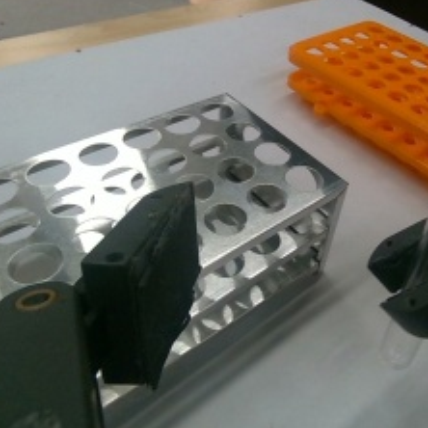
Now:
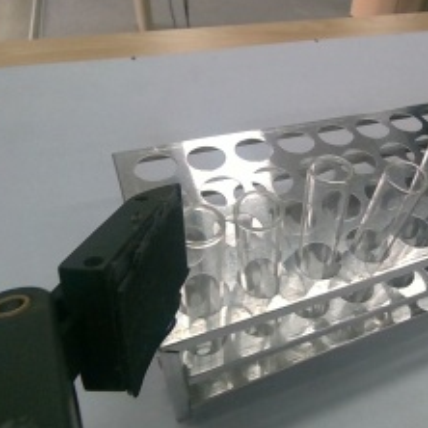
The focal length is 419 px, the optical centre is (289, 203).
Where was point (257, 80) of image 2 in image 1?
out of view
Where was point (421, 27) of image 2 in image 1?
[211, 17]
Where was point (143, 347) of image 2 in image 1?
on the gripper
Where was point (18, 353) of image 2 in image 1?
on the gripper
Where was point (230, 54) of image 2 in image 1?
out of view
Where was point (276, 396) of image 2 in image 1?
out of view
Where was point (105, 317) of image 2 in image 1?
on the gripper
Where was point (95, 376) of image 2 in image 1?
on the gripper
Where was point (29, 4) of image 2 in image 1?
out of view
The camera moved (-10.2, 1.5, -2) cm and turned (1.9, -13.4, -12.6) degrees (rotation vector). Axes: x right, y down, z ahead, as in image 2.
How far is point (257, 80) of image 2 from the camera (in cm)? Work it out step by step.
Match in image 1: out of view, so can't triangulate
Depth by eye: about 39.4 cm
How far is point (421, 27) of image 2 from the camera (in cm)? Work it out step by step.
Match in image 1: (211, 17)
Lens distortion: small
Without the rotation = (211, 17) rotated by (-1.9, 13.4, 12.6) degrees = (350, 33)
Disparity in x = 350 - 421 = -71 px
Pixels from centre = 350 - 289 = 61 px
Depth = (focal length * move right - pixels from centre * move ahead) / disparity = (419 * (-10.2) - 61 * (-2)) / (-71) = (-4273.8 - (-122)) / (-71) = -4151.8 / (-71) = 58.5 cm
